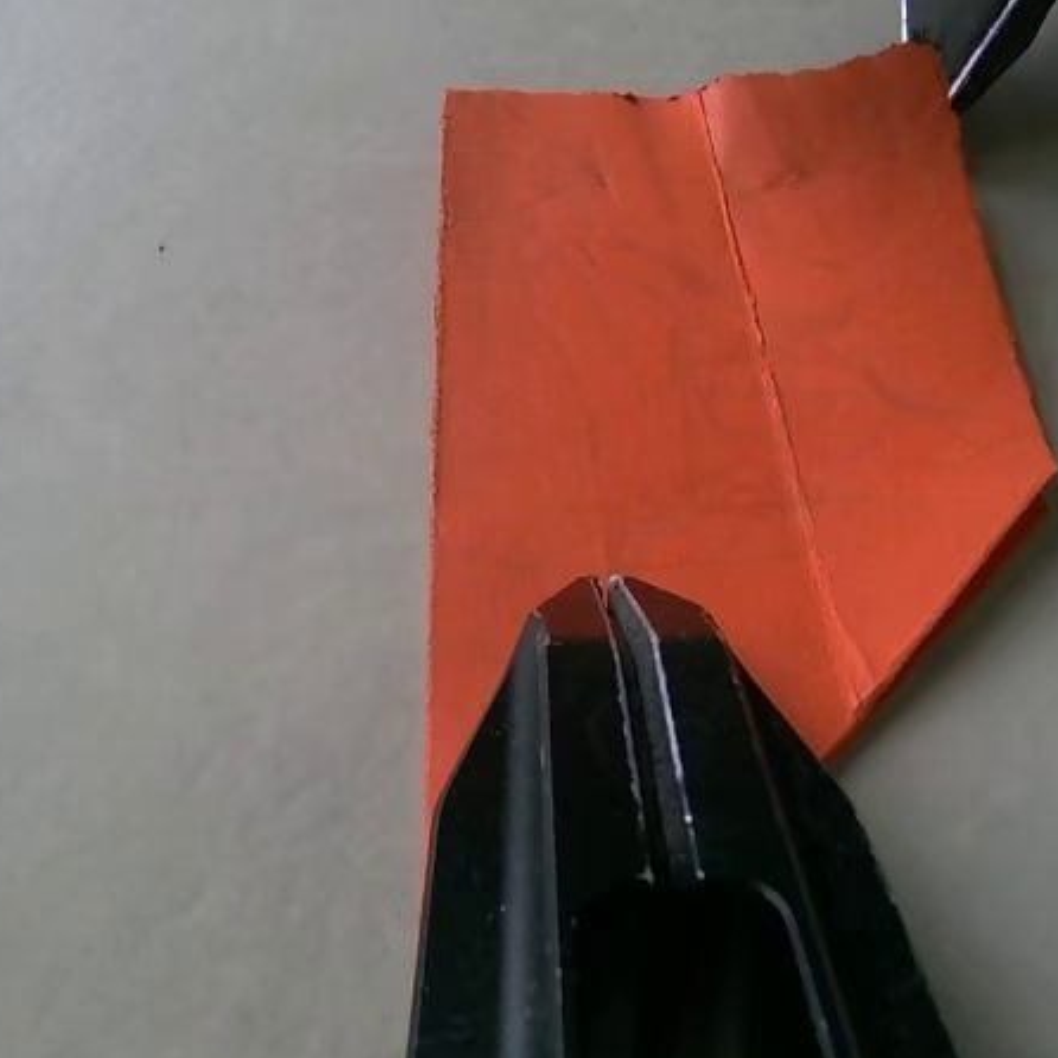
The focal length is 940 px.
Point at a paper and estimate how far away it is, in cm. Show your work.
Pixel: (731, 378)
Edges: (434, 450), (1026, 388)
Apparent size = sqrt((1026 - 434)^2 + (450 - 388)^2) = 595 px
Physical size ≈ 7.6 cm
Depth = focal length * physical size / apparent size = 940 * 7.6 / 595 = 12.0 cm
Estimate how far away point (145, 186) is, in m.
0.146
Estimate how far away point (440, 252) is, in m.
0.132
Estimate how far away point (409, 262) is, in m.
0.132
